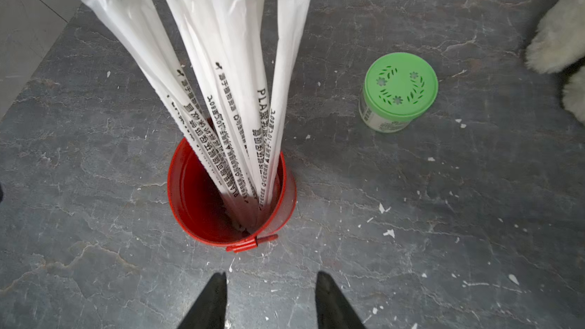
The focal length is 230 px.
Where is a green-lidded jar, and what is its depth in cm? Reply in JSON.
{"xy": [399, 92], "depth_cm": 23.5}
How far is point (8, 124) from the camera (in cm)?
38.8
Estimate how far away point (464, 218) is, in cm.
24.1
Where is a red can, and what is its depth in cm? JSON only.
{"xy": [194, 196], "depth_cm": 20.9}
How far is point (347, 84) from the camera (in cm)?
29.8
